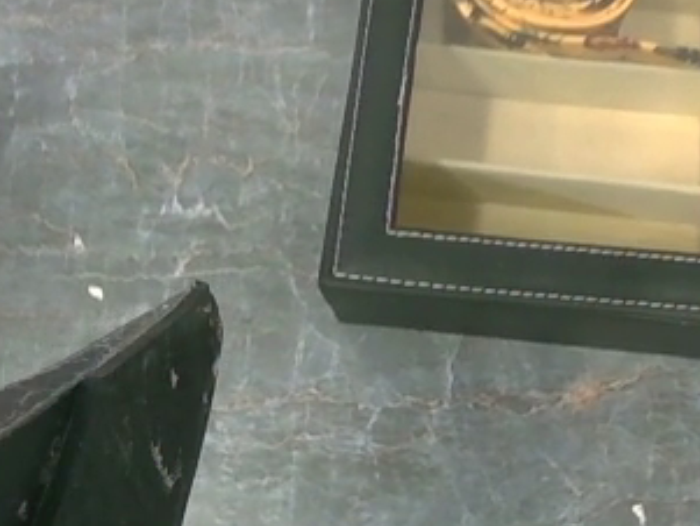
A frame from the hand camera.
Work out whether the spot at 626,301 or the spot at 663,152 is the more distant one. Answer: The spot at 663,152.
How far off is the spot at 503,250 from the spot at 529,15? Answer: 0.111 m.
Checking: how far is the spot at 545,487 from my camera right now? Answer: 0.402 m.
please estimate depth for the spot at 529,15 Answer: 0.387 m.
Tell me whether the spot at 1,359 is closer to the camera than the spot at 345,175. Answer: Nope.
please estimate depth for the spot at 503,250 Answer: 0.353 m.
